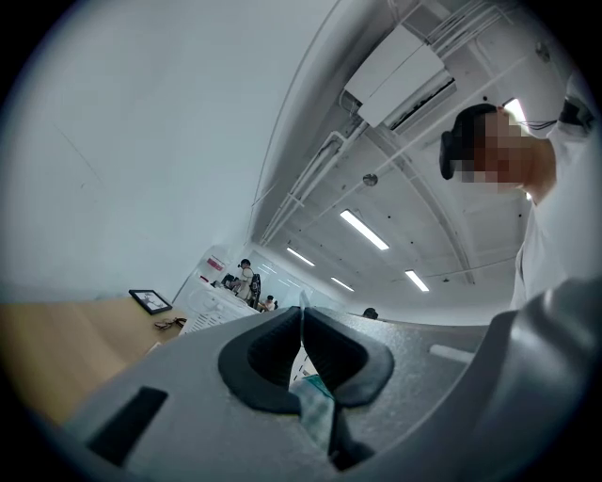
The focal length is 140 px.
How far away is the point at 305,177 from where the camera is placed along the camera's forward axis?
6.680 feet

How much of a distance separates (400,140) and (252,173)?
6.528ft

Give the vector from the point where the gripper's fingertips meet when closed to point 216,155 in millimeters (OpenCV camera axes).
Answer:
(-459, -490, 527)

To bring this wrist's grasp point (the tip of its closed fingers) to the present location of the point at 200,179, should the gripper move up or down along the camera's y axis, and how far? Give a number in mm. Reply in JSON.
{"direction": "up", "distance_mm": 367}

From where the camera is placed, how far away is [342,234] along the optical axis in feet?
13.907

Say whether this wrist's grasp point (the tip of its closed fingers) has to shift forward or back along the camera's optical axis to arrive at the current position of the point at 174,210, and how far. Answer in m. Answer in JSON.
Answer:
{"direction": "forward", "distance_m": 0.473}

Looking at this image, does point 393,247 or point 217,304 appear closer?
point 217,304

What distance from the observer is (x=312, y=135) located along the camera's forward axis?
6.116ft

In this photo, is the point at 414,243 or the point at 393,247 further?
the point at 393,247

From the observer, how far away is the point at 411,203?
2.320 meters

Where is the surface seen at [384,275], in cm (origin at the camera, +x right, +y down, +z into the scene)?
(311.7, 143.7, 476.8)

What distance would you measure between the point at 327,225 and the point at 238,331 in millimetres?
4247

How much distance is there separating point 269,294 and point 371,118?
5.459 metres

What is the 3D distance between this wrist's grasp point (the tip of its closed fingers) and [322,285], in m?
5.953

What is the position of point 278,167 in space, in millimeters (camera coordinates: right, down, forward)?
(-338, -1079, 2044)

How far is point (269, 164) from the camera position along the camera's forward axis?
5.033ft

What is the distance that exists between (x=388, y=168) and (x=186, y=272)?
3.210m

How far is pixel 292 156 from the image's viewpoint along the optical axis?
2341mm

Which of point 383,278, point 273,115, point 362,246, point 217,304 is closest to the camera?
point 217,304

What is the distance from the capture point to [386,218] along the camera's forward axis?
2948 mm

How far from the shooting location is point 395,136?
145.6cm

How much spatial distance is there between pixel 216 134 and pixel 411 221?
11.483 feet

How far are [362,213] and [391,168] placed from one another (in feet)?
4.262

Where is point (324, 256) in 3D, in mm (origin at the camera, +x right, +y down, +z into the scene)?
(974, 821, 5871)

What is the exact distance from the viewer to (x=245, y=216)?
2.288 m

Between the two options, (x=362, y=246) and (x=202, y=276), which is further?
(x=362, y=246)

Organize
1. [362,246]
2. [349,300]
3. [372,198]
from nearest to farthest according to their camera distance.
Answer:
[372,198] → [362,246] → [349,300]
